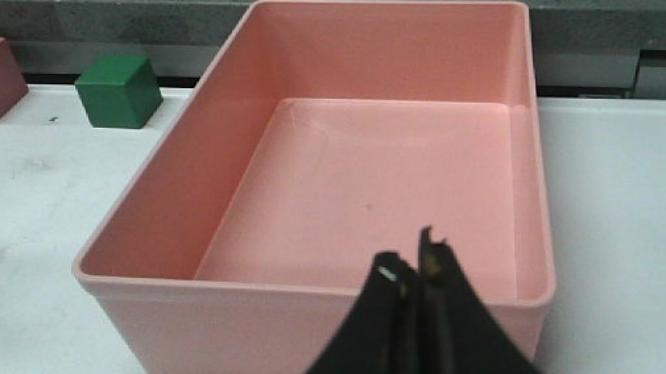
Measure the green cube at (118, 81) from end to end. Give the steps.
Actual size ≈ 6.5 cm
Endpoints: (118, 55), (118, 127)
Size in pixels = 127 − 55 = 72 px
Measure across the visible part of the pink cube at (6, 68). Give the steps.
Actual size ≈ 6.7 cm
Endpoints: (6, 42), (6, 112)
Size in pixels = 112 − 42 = 70 px
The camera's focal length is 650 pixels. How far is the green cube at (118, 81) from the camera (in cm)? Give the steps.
Depth = focal length × actual size ÷ size in pixels = 650 × 6.5 ÷ 72 = 58.7 cm
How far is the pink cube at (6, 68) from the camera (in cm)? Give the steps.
Depth = focal length × actual size ÷ size in pixels = 650 × 6.7 ÷ 70 = 62.2 cm
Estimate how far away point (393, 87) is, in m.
0.60
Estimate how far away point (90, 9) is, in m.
0.62
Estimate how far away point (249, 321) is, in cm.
33.2
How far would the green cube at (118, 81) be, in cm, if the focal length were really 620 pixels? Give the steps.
Depth = focal length × actual size ÷ size in pixels = 620 × 6.5 ÷ 72 = 56.0 cm
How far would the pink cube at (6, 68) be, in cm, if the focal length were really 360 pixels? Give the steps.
Depth = focal length × actual size ÷ size in pixels = 360 × 6.7 ÷ 70 = 34.5 cm
